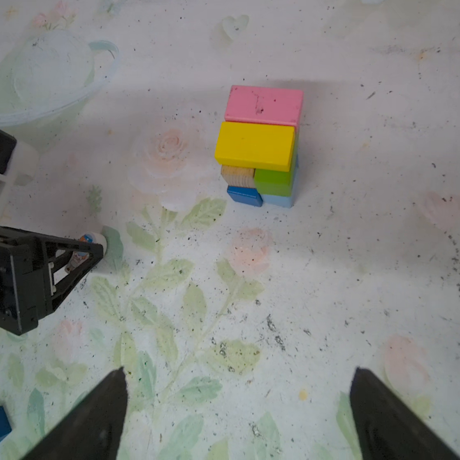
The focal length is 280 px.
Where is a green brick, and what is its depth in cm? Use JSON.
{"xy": [272, 183], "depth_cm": 22.4}
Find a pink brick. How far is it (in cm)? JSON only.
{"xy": [259, 105], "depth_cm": 22.1}
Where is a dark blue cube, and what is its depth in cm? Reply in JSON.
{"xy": [245, 195], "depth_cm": 26.0}
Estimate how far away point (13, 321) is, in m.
0.211
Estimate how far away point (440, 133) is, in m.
0.257
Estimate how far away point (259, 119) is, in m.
0.219
